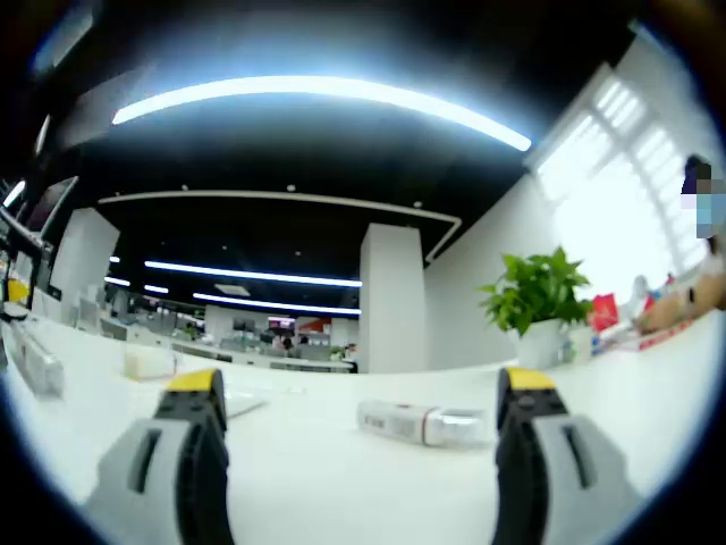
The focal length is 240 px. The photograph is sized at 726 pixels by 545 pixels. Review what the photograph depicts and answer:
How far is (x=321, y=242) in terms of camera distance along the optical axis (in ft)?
11.272

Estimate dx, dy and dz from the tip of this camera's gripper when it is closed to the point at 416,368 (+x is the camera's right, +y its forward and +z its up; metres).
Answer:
(0.602, 2.474, -0.998)

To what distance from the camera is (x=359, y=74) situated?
1.372 meters

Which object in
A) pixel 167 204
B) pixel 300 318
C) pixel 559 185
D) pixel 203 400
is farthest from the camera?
pixel 300 318

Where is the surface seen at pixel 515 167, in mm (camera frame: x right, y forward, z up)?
(1625, 2004, 1179)

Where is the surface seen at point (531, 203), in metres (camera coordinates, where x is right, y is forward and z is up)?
(1.709, 1.935, 0.752)

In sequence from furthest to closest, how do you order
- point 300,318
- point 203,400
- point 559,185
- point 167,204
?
point 300,318
point 167,204
point 559,185
point 203,400

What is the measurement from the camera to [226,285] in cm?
444.8

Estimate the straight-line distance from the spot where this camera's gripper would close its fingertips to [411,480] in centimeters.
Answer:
9.3

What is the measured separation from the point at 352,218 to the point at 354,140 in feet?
3.761

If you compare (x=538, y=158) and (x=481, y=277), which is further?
(x=481, y=277)

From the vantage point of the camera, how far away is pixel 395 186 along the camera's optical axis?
8.083ft

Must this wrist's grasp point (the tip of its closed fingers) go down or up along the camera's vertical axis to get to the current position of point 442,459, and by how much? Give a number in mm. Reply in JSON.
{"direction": "down", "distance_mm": 98}

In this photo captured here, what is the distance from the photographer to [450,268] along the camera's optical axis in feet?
10.717

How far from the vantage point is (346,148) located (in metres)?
2.037

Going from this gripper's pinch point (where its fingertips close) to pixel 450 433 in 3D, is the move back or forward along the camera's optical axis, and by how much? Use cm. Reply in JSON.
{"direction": "forward", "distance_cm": 3.2}

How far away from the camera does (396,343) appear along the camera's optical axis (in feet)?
8.715

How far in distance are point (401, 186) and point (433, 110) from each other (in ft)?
3.270

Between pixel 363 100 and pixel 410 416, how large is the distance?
83.11 inches

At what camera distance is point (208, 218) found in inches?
111.78

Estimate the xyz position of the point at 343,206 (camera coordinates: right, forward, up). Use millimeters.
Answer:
(-247, 2763, 848)

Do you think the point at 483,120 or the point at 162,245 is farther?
the point at 162,245

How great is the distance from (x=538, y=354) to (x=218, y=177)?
306.0cm

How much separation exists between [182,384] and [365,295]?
284.1cm

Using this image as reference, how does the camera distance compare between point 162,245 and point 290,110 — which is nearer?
point 290,110

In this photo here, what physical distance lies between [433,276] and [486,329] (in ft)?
4.911

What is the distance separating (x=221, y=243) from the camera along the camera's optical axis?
11.081 ft
